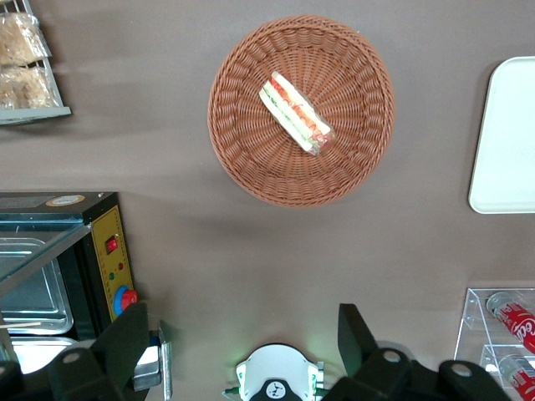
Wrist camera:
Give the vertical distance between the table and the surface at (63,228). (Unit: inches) 5.0 inches
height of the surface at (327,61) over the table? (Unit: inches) 0.6 inches
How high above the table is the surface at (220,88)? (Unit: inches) 2.2 inches
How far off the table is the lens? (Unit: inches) 23.0 inches
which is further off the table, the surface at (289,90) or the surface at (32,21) the surface at (289,90)
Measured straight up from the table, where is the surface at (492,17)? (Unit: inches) 0.0 inches
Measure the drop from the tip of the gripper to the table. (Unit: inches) 17.7 inches
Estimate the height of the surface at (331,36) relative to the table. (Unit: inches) 2.0 inches
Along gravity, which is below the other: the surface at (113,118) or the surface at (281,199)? the surface at (113,118)
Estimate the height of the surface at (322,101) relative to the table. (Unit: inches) 0.8 inches
